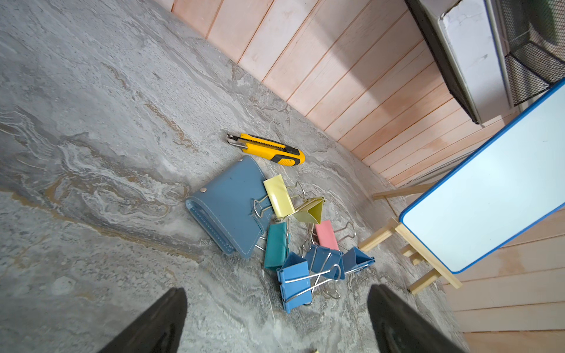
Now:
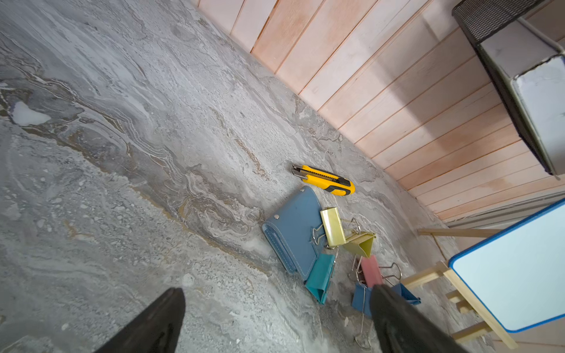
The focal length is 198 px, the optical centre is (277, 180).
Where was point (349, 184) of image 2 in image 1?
[297, 153]
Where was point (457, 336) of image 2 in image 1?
[413, 287]
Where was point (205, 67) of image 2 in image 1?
[95, 15]
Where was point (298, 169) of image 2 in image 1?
[236, 138]
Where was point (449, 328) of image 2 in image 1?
[406, 282]
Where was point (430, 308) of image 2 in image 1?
[388, 266]
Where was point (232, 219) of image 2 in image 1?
[141, 199]
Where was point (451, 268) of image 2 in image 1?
[401, 223]
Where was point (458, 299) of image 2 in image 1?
[411, 252]
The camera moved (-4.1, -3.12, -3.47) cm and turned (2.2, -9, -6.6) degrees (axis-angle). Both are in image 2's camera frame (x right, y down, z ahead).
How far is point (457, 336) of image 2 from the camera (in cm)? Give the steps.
Match in image 1: (413, 287)
Lens distortion: small, but non-square pixels can throw off triangulation
Depth by eye ~ 39.9 cm
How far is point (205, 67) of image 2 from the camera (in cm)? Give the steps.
Match in image 1: (95, 15)
Lens distortion: small, but non-square pixels can throw off triangulation
Depth by eye ~ 29.7 cm
